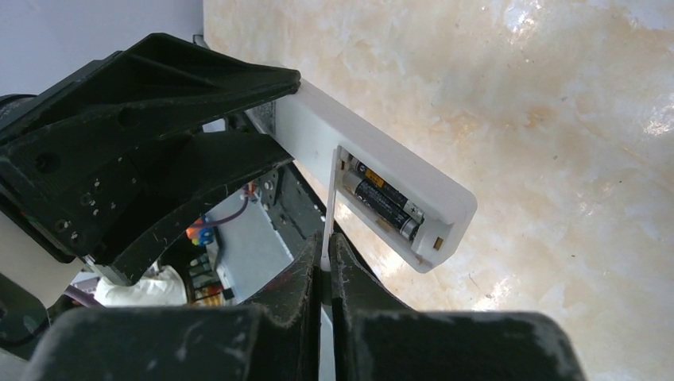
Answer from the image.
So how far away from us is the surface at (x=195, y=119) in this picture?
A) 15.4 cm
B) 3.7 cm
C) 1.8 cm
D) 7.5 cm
A
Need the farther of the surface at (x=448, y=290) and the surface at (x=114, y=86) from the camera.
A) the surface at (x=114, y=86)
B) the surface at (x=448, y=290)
B
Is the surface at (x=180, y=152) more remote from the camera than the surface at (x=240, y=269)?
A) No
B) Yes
A
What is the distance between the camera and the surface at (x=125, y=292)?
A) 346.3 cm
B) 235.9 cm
B
